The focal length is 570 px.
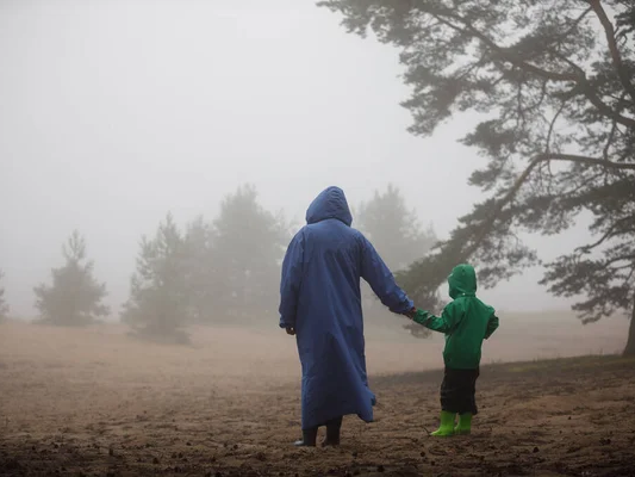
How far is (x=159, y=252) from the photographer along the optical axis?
30694 millimetres

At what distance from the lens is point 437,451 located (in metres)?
4.82

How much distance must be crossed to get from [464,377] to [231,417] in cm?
417

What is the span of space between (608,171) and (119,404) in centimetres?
1285

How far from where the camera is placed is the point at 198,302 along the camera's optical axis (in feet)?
131

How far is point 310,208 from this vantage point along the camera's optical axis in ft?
18.9

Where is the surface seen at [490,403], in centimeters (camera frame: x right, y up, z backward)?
(259, -247, -867)

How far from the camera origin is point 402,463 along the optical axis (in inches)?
165

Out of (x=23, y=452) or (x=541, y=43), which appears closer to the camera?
(x=23, y=452)

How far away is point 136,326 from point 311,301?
2882 cm

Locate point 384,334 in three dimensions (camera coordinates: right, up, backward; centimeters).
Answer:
(454, -654, -3925)

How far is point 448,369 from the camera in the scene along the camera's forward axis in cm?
601

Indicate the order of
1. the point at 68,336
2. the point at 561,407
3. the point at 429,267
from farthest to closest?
the point at 68,336 > the point at 429,267 > the point at 561,407

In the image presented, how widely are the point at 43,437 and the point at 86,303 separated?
2687 cm

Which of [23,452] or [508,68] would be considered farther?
[508,68]

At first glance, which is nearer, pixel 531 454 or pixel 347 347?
pixel 531 454

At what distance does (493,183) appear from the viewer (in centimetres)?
1554

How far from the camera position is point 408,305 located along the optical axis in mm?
5468

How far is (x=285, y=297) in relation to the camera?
5.28 metres

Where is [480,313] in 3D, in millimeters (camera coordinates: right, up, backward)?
(1705, -779, -6047)

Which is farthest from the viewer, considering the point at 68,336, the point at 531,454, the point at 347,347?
the point at 68,336

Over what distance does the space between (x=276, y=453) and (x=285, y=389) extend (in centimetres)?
944

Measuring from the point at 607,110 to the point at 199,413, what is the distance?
11.2m
